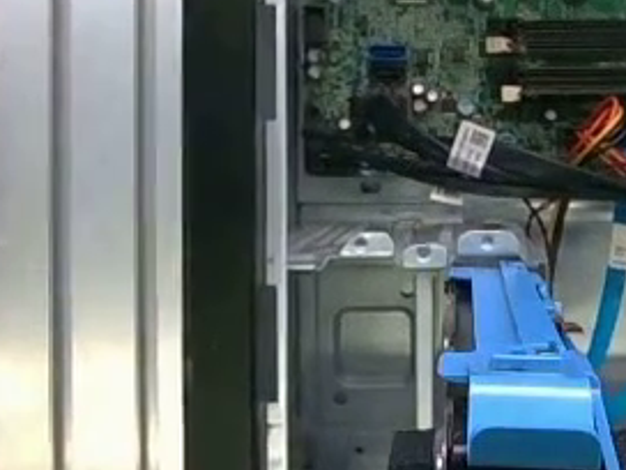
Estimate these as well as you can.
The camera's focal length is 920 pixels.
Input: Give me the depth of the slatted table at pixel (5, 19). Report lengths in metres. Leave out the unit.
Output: 0.439
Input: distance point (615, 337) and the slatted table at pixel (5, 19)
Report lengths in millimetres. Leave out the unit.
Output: 316
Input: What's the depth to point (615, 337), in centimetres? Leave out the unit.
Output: 40.8
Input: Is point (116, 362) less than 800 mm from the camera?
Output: Yep.
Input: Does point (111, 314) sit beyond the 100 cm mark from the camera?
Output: Nope.
